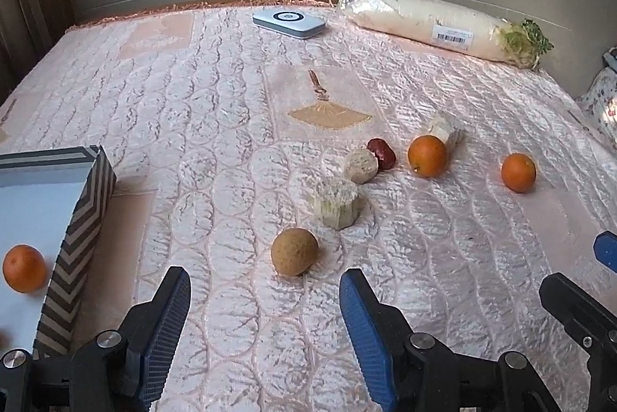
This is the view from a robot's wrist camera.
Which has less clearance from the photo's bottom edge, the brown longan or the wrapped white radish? The brown longan
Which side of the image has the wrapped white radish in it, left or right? Right
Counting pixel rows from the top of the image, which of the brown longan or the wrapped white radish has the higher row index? The brown longan
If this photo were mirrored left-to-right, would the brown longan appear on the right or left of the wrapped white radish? Right
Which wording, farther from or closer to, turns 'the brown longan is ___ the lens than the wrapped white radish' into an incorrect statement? Farther from
